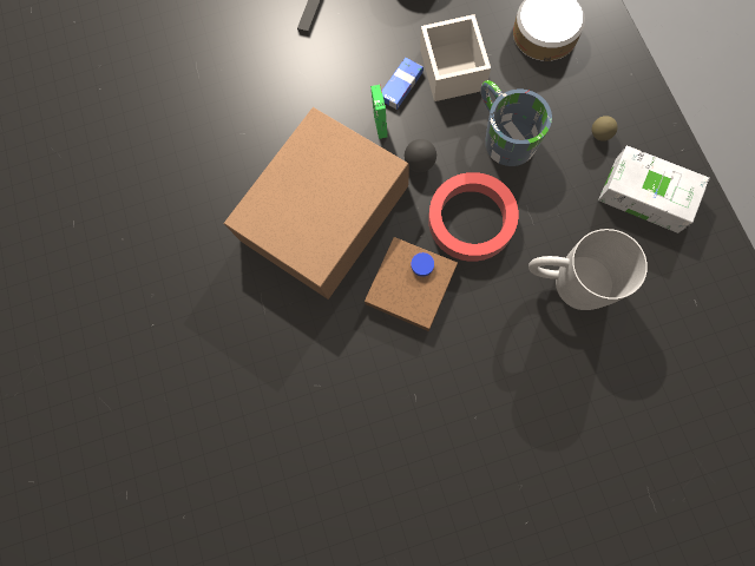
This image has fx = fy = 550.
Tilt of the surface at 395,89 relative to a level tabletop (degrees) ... 0 deg
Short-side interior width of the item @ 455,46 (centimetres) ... 5.8 cm
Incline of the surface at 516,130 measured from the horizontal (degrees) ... 0 deg
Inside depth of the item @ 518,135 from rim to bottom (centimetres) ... 5.6 cm
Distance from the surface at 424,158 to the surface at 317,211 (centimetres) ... 14.6 cm
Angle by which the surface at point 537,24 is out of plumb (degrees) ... 90 deg
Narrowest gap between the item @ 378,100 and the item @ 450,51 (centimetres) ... 6.9 cm
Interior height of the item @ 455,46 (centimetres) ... 4.1 cm
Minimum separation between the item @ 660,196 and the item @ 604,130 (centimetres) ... 2.3 cm
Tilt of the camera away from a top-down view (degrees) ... 14 deg
